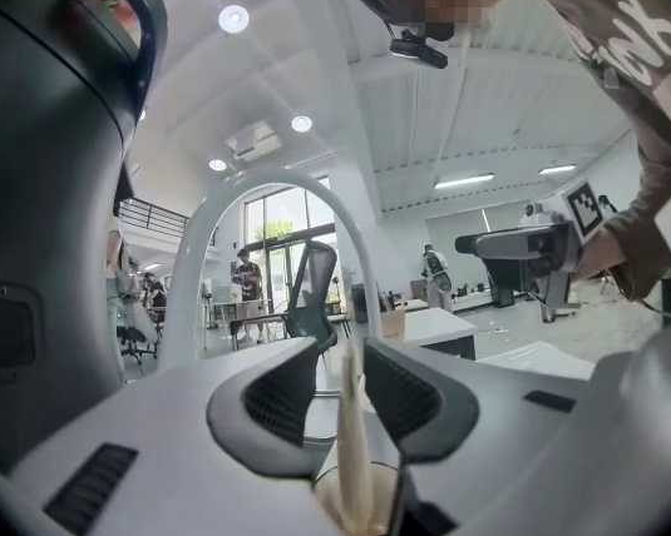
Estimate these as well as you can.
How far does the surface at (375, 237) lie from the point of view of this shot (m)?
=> 4.720 m
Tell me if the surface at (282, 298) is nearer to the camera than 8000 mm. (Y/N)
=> Y
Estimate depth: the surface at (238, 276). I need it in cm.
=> 314.0 cm
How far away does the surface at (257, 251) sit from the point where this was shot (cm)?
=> 565.2 cm
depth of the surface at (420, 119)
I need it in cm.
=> 180.8 cm
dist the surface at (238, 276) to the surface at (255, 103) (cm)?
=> 420.6 cm
